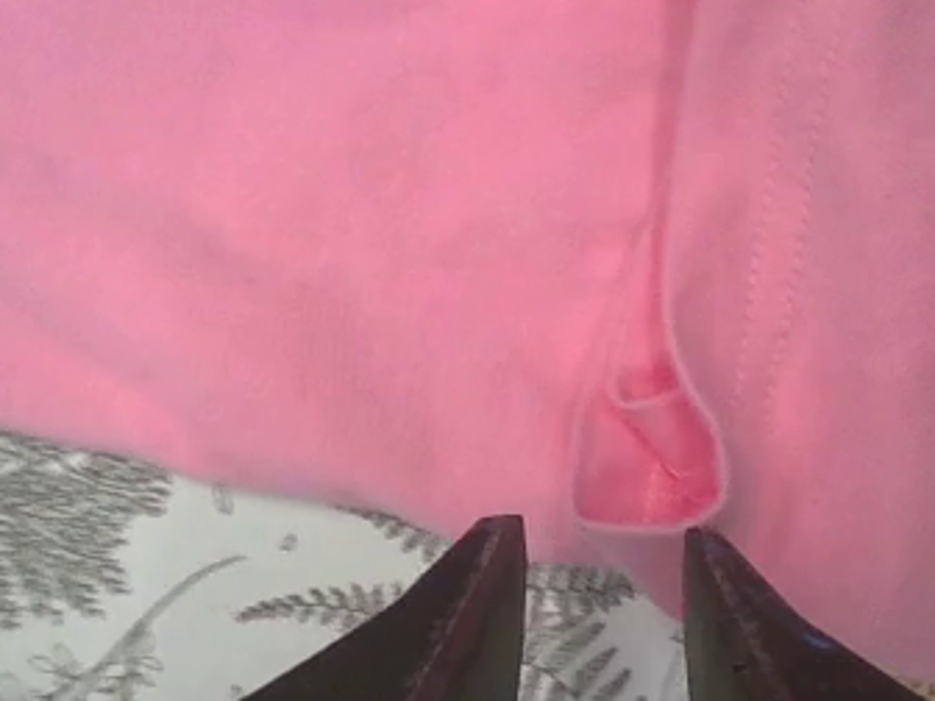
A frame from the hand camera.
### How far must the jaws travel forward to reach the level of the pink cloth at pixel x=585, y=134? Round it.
7 cm

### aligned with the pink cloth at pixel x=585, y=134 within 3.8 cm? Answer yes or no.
yes

